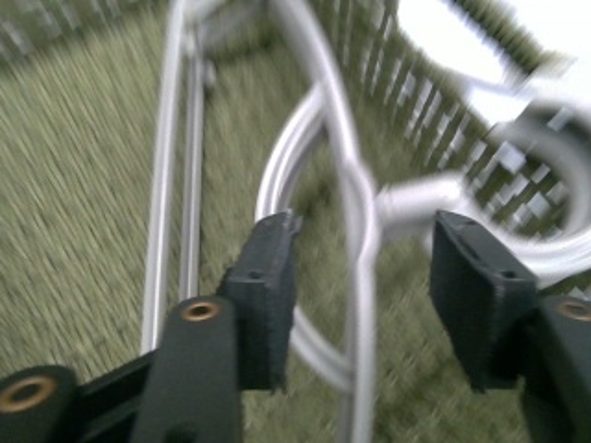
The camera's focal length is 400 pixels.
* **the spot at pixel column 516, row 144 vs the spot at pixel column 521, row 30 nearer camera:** The spot at pixel column 521, row 30
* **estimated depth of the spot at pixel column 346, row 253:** 21.9 cm
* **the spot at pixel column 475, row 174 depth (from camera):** 19.1 cm
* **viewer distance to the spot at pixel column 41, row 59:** 25.9 cm
